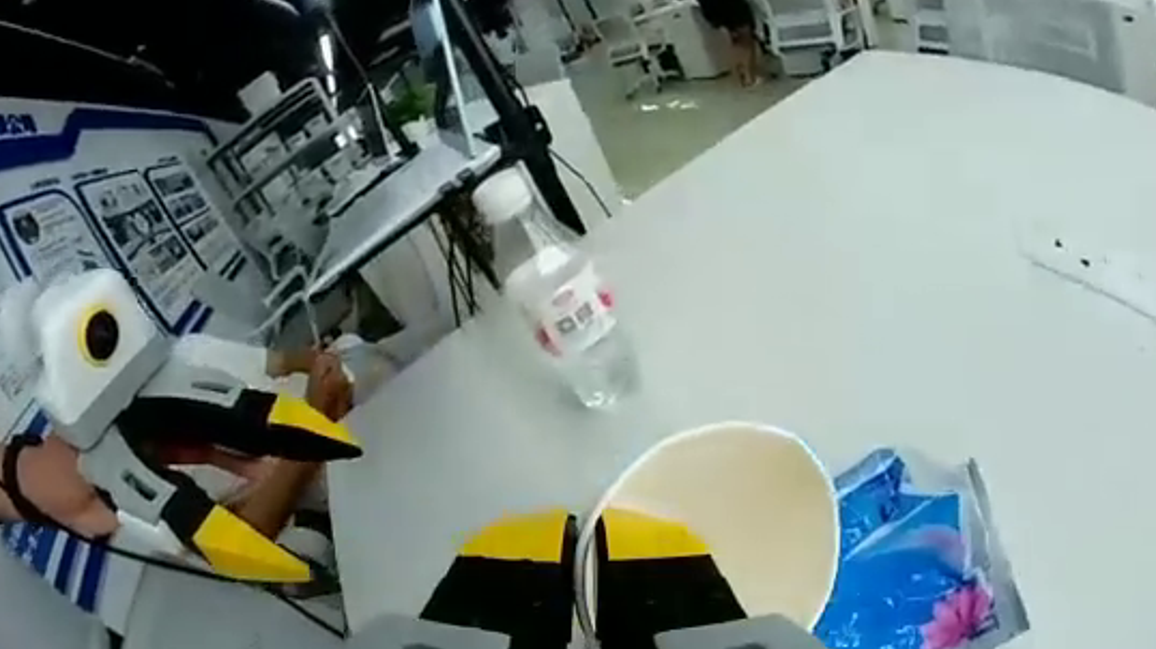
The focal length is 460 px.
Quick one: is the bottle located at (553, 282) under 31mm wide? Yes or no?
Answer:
no
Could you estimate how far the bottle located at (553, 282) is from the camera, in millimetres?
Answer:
approximately 260mm
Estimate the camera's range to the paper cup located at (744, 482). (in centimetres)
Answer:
approximately 10.9cm
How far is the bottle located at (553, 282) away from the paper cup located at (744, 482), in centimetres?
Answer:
approximately 17.3cm
